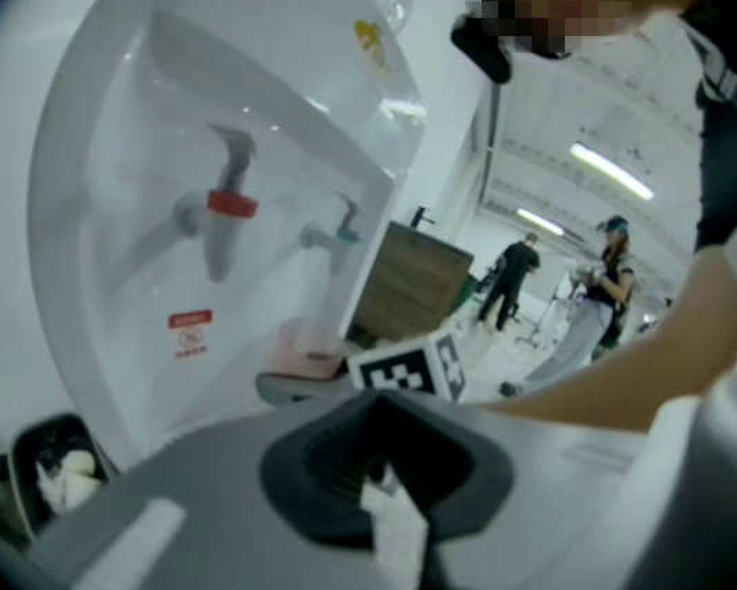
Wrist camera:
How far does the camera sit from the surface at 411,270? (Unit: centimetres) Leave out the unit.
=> 90.7
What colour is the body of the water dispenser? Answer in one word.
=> White
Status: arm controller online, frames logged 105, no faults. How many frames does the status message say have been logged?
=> The status message says 105 frames have been logged.
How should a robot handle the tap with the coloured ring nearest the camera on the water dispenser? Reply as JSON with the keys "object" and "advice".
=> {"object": "dispenser tap", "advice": "Work the lever gently, and keep clear of the spout because the water may be hot."}
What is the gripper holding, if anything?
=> Nothing clearly visible
